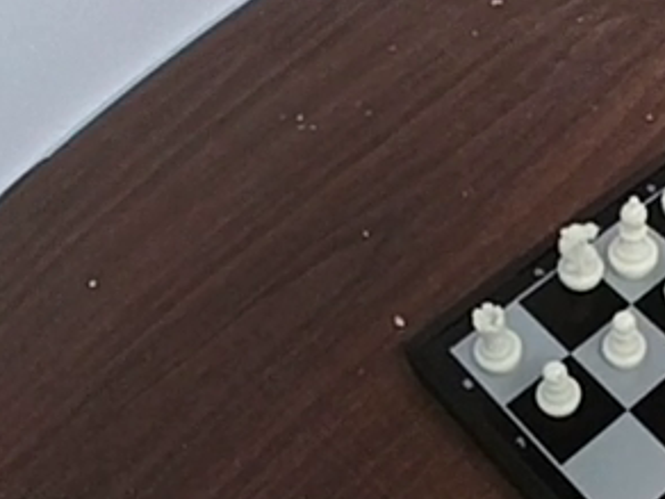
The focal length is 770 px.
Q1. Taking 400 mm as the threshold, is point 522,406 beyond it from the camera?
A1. No.

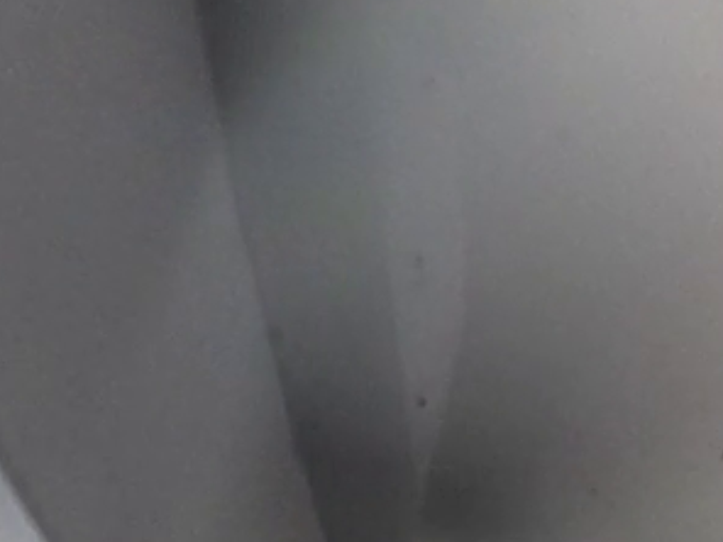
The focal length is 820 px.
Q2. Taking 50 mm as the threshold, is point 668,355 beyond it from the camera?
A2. Yes.

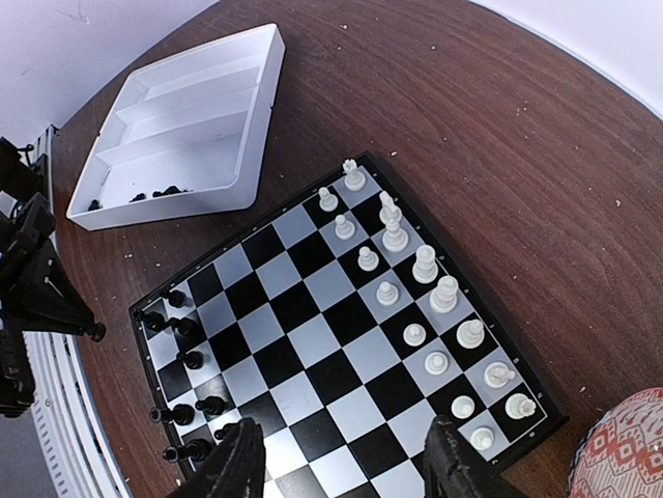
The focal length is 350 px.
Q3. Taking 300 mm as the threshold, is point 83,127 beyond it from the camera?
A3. Yes.

